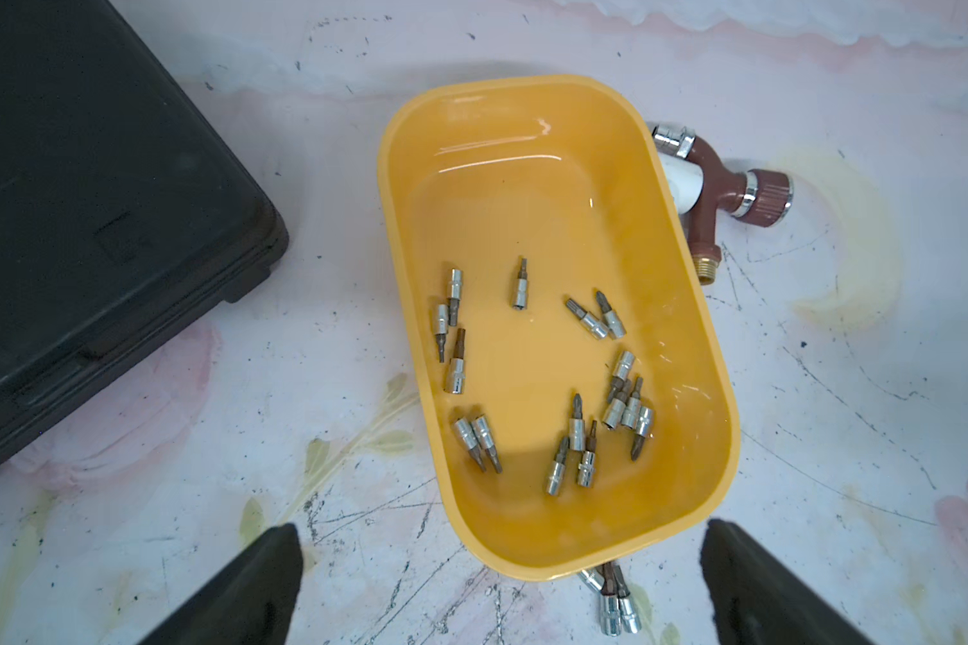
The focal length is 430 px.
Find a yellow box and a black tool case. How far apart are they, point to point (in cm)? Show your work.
Yellow box: at (519, 169), depth ~ 30.6 cm
Black tool case: at (83, 217), depth ~ 19.3 cm
Difference in the image plane ~ 20.7 cm
Depth difference = 30.6 - 19.3 = 11.3 cm
Distance = sqrt(difference in the image plane**2 + depth difference**2) = sqrt(20.7**2 + 11.3**2) = 23.6 cm
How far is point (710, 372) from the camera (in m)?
0.243
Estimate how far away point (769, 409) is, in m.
0.313
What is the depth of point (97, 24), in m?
0.212
